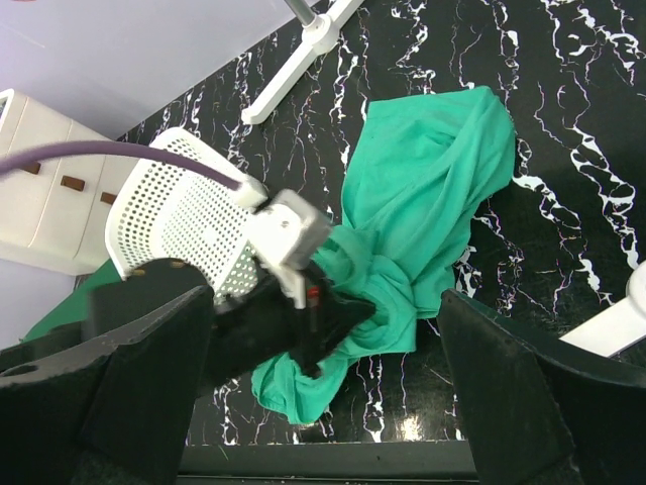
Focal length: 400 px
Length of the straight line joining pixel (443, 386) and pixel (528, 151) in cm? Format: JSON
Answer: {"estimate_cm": 25.4}
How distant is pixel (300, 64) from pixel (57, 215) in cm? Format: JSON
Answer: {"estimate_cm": 52.1}
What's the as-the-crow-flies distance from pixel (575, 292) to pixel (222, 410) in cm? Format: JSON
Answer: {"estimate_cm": 44.2}
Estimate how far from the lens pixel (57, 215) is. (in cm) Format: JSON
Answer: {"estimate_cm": 72.2}
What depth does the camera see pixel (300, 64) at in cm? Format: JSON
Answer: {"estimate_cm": 63.8}
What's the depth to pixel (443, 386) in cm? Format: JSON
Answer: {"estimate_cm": 38.2}
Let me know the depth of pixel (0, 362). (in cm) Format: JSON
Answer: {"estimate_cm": 24.9}
